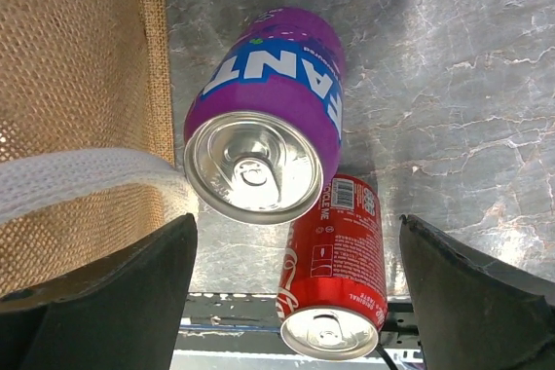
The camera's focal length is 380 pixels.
(1) In the direction the gripper is pointing, how far off is the burlap?
Options: 10 cm | 5 cm
Solution: 5 cm
(2) Can you see if the burlap is left of the fingertips?
Options: No | Yes
Solution: Yes
(3) Please estimate the fingertips' distance from the red aluminium cola can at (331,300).
Options: 7 cm | 14 cm | 30 cm | 3 cm
Solution: 7 cm
